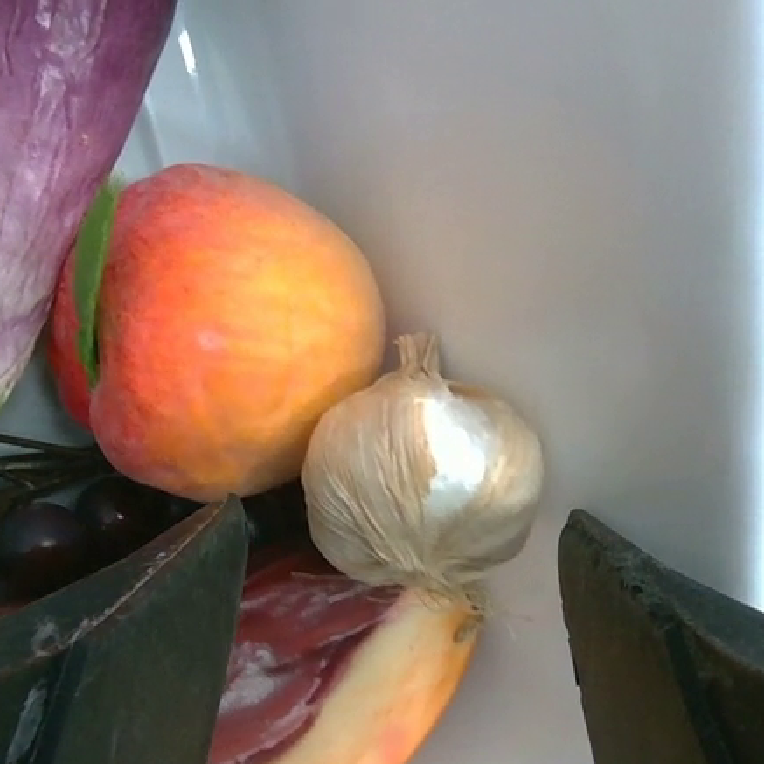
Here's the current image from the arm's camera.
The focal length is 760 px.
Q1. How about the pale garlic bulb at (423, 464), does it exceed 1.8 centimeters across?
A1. yes

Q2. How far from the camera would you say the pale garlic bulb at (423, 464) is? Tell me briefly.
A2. It's about 13 centimeters away.

